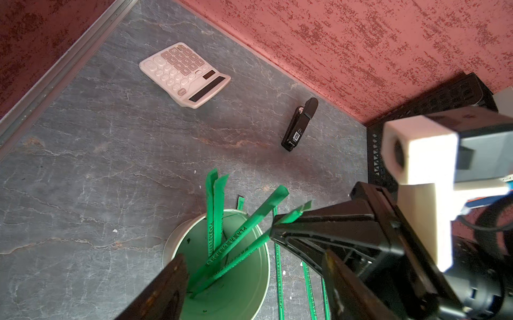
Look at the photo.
Question: From the tips of the fingers, how far is it to the straw at <223, 249>? (in cm)
Answer: 13.3 cm in a straight line.

